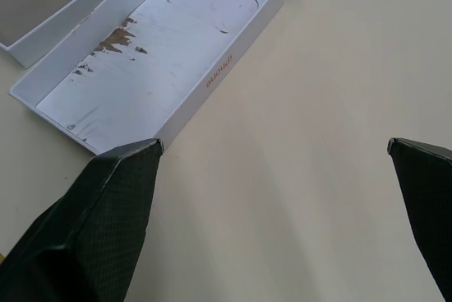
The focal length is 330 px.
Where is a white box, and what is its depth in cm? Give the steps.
Position in the image: (191, 11)
Endpoints: (104, 0), (212, 89)
Size in pixels = √((212 − 104)² + (89 − 0)²) = 140 px
Physical size ≈ 10.3 cm
Depth = focal length × physical size / size in pixels = 330 × 10.3 / 140 = 24.3 cm
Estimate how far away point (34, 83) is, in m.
0.209
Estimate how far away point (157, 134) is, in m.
0.194
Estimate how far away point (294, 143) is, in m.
0.214
